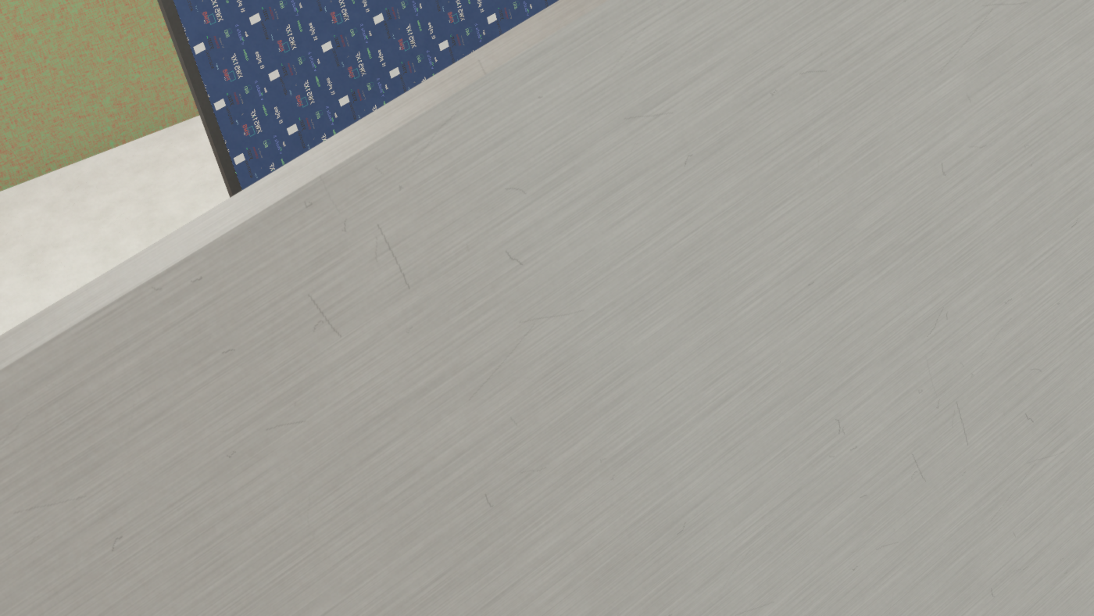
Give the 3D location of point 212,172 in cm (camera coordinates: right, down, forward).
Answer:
(-65.1, -26.3, 388.6)

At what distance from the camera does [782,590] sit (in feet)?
3.502

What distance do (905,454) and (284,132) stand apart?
68.7 cm

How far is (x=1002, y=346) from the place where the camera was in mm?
1122

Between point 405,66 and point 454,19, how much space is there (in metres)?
0.058

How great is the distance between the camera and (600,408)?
92.5cm

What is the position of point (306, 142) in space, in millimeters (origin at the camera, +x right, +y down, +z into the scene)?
(-195, -134, 1621)

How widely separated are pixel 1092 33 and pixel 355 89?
71.7 cm

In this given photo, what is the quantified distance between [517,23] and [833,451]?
29.42 inches

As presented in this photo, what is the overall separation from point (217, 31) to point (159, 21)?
249.8cm

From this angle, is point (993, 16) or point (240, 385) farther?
point (993, 16)

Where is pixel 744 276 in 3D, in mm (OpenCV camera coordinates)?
(94, -15, 958)

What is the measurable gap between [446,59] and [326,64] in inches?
4.62

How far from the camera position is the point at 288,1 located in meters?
1.562

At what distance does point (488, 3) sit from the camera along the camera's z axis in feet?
5.511

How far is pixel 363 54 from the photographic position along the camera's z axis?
1.623 metres

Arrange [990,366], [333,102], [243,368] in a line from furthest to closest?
1. [333,102]
2. [990,366]
3. [243,368]

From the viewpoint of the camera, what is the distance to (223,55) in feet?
5.068

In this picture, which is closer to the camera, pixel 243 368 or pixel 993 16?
pixel 243 368

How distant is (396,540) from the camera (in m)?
0.870

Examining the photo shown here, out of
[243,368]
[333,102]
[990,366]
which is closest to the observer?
[243,368]

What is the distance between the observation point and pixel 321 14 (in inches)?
62.37
